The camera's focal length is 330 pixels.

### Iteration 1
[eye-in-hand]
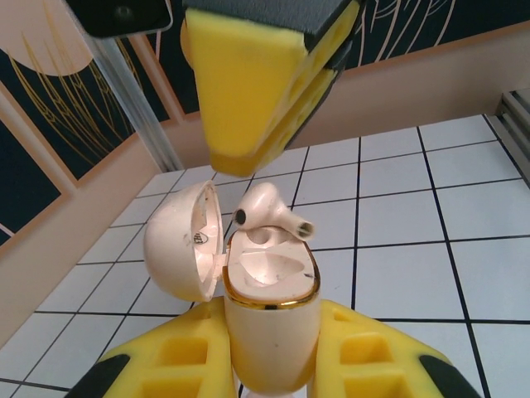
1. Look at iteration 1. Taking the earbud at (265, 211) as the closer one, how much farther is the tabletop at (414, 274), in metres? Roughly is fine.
0.25 m

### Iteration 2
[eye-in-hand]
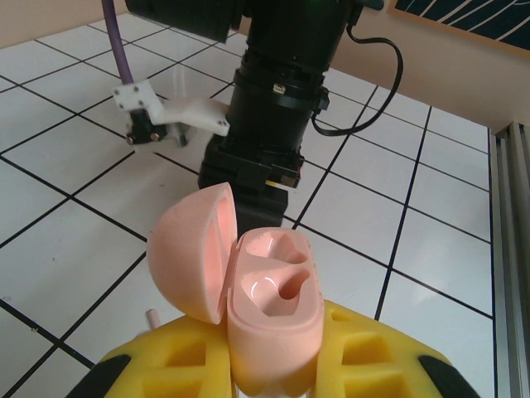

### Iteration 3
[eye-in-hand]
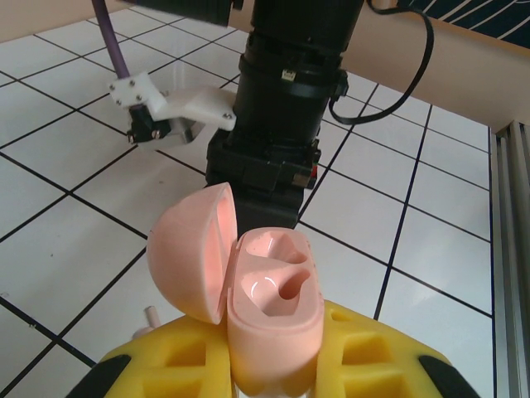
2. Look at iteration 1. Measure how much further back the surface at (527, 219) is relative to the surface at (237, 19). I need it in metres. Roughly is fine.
0.26 m
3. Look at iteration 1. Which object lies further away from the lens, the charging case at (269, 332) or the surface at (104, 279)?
the surface at (104, 279)

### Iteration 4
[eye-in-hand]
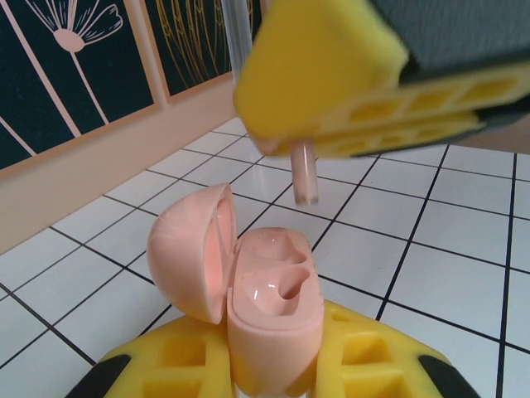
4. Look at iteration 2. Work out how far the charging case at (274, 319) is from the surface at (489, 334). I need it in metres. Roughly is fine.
0.31 m
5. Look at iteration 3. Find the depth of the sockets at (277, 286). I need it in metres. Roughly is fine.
0.08 m
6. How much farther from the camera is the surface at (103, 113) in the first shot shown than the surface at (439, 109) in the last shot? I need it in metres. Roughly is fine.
0.62 m
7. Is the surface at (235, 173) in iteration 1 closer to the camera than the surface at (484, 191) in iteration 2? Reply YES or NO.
YES
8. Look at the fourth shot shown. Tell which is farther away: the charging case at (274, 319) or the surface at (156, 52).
the surface at (156, 52)
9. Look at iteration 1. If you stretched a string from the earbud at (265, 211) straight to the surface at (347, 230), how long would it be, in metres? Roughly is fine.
0.35 m
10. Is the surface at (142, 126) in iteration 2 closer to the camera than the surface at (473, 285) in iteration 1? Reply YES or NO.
YES
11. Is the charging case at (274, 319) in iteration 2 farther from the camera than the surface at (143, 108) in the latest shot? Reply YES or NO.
NO
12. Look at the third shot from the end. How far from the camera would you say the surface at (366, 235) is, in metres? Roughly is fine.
0.34 m
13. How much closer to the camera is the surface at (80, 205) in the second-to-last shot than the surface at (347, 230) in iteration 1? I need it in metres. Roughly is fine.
0.13 m
